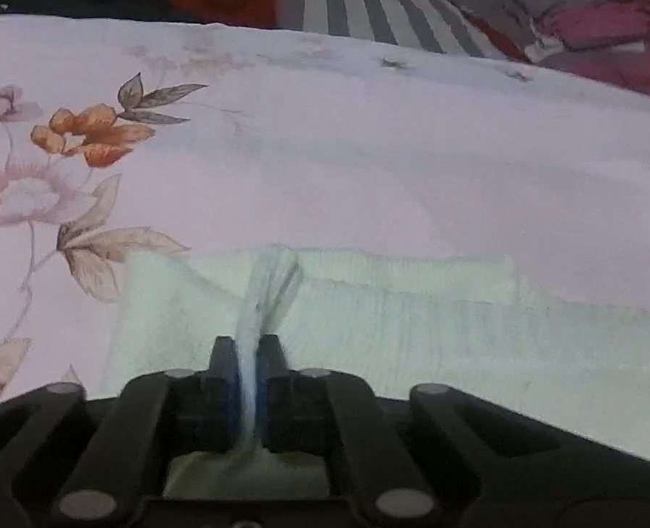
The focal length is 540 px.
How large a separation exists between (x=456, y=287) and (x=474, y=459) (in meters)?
0.130

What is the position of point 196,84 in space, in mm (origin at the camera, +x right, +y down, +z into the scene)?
(-69, -97, 275)

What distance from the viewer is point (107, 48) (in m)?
0.297

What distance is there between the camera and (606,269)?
0.226 meters

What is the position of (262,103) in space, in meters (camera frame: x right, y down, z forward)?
(-0.032, -0.083, 0.271)

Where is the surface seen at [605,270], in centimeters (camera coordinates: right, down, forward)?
(13.1, 0.5, 22.6)

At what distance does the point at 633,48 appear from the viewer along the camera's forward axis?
1.061m

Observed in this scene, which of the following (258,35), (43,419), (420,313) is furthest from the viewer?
(258,35)

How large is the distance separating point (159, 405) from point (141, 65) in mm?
249

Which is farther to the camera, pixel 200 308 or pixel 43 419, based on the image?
pixel 200 308

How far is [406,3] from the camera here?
51.54 inches

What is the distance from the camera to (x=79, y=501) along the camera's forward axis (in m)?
0.058

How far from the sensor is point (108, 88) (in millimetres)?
262

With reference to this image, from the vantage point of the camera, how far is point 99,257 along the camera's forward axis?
0.183m

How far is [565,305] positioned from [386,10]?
1.232 m

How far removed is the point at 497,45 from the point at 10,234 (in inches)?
48.29

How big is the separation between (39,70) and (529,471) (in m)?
0.310

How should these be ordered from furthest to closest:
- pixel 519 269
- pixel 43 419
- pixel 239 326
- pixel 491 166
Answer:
pixel 491 166 > pixel 519 269 > pixel 239 326 > pixel 43 419

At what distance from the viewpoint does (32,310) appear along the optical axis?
6.39 inches

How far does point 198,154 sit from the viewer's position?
0.231 meters

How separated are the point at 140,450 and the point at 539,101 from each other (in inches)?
13.33

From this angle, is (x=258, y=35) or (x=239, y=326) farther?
(x=258, y=35)
